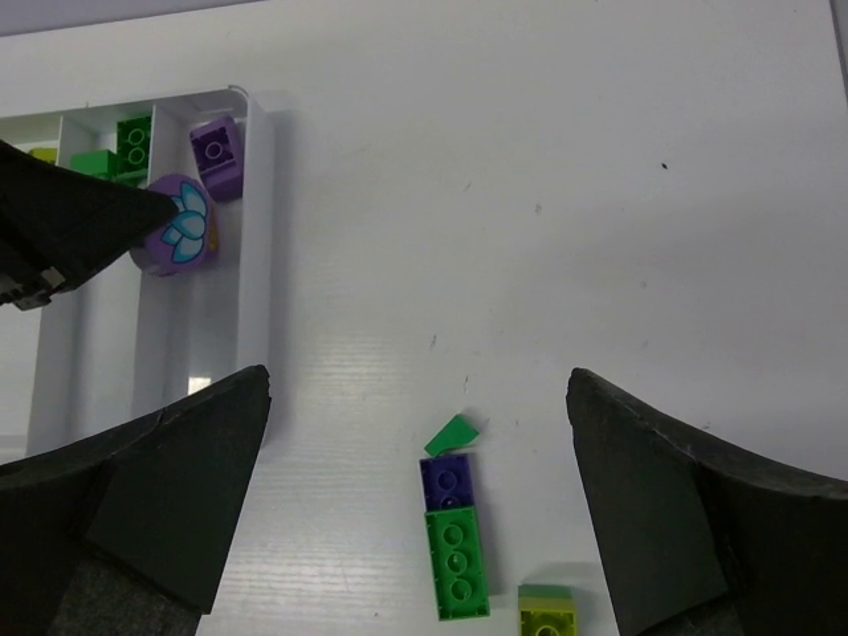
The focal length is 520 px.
Q: Can you tell me whether the purple brick near (216, 142) or the green brick near (452, 529) is farther from the gripper's fingertips? Format: JSON
A: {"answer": "purple brick"}
Q: To bring the white tray near (134, 341) to the green brick near (452, 529), is the motion to the right or to the left in the image? Format: JSON
A: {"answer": "right"}
Q: In the frame, which way do you look from the green brick near (452, 529) to find the white tray near (134, 341): down or up? Format: JSON
A: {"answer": "up"}
Q: Quick check: if the gripper pushes 9 cm straight ahead, do the fingertips go beyond the white tray near (134, 341)? Format: JSON
A: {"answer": false}
